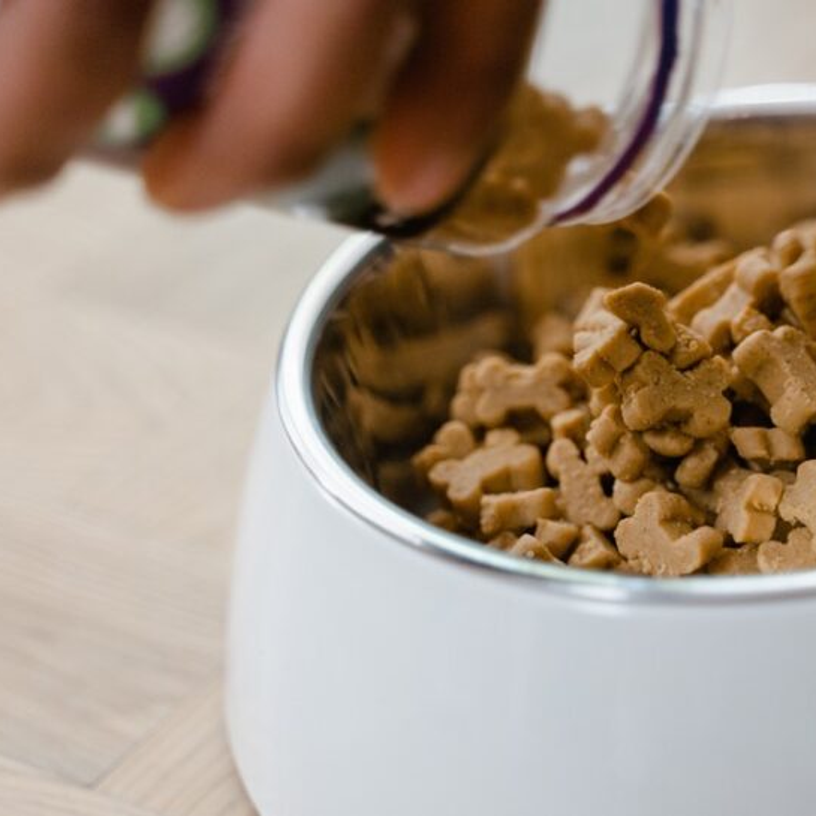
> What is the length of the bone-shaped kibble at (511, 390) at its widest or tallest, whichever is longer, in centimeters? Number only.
1.9
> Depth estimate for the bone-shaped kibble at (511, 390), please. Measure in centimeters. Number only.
42.3
